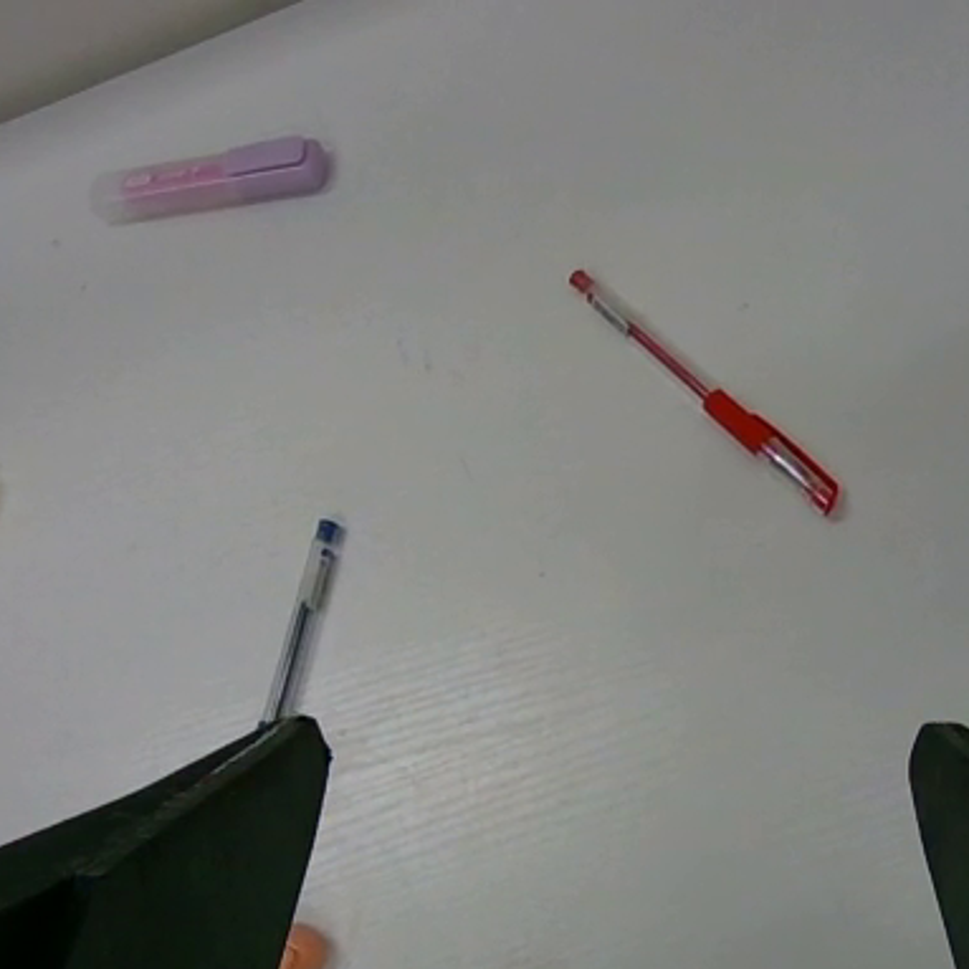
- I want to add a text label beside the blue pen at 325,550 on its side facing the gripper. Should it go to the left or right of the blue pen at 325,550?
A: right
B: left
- A
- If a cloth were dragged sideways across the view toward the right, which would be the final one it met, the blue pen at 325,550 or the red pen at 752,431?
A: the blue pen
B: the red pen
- B
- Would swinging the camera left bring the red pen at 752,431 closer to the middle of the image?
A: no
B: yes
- A
